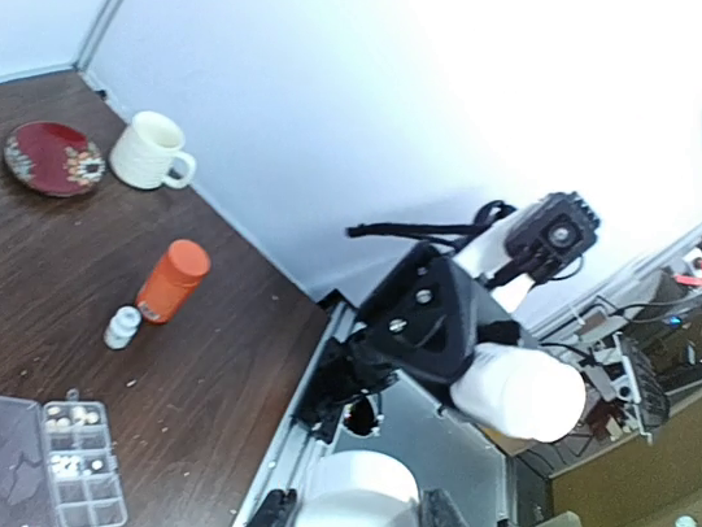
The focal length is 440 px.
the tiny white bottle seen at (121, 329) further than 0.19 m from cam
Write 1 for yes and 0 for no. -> 1
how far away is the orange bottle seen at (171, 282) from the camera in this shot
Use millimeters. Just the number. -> 466
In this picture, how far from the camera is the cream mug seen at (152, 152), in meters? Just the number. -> 0.593
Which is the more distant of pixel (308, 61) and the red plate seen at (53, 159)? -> pixel (308, 61)
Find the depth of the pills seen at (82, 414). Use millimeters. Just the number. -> 365
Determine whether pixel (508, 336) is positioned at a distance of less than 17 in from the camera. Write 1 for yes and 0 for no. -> 1
